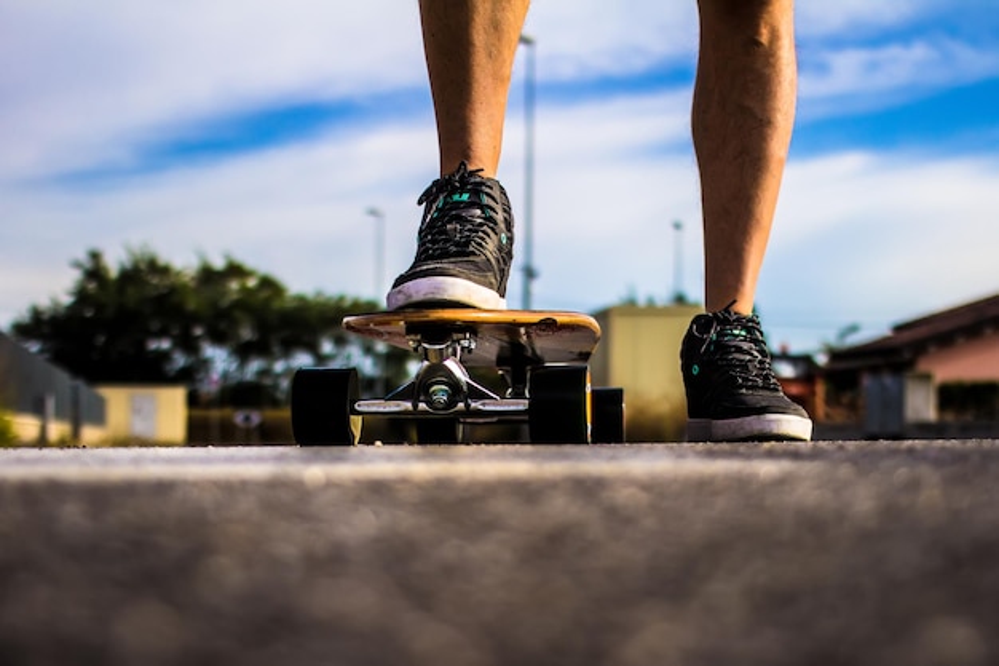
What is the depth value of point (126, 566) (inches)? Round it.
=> About 34in from the camera.
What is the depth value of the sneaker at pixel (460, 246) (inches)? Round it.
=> About 68in from the camera.
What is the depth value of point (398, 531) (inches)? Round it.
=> About 35in from the camera.
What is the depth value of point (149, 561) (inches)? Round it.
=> About 34in from the camera.
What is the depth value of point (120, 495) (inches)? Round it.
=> About 36in from the camera.
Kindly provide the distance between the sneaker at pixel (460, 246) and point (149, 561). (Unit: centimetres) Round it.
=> It comes to 87cm.
